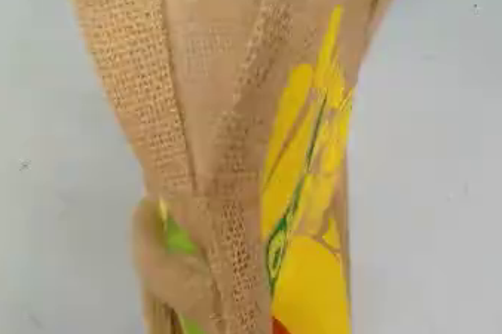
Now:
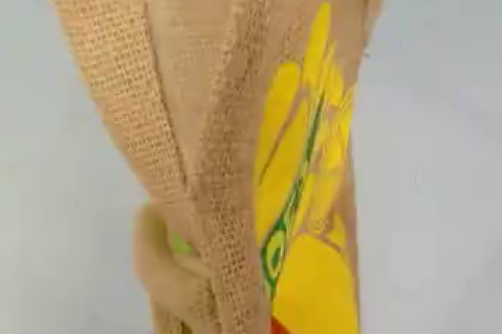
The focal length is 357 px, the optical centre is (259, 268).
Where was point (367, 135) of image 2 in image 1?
[417, 125]
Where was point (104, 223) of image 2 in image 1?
[61, 201]
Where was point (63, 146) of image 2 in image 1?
[10, 89]
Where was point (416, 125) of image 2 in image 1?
[479, 119]
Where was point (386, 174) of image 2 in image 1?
[433, 177]
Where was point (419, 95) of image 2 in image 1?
[489, 82]
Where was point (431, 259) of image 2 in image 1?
[470, 287]
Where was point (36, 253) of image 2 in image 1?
out of view
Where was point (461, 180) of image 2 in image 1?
out of view
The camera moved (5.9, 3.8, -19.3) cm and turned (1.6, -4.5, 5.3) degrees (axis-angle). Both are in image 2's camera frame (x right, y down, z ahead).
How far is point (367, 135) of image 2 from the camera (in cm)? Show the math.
In image 1: (417, 125)
Lens distortion: small
Without the rotation = (417, 125) rotated by (-1.6, 4.5, -5.3) degrees = (436, 116)
Parallax in x = 436 - 367 = 69 px
Pixels from centre = 436 - 259 = 177 px
Depth = (focal length · move right - pixels from centre · move ahead) / parallax = (357 · 5.9 - 177 · (-19.3)) / 69 = (2106.3 - (-3416.1)) / 69 = 5522.4 / 69 = 80.0 cm
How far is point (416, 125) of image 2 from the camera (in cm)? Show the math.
In image 1: (479, 119)
Lens distortion: small
Without the rotation = (479, 119) rotated by (-1.6, 4.5, -5.3) degrees = (501, 102)
Parallax in x = 501 - 416 = 85 px
Pixels from centre = 501 - 259 = 242 px
Depth = (focal length · move right - pixels from centre · move ahead) / parallax = (357 · 5.9 - 242 · (-19.3)) / 85 = (2106.3 - (-4670.6)) / 85 = 6776.9 / 85 = 79.7 cm
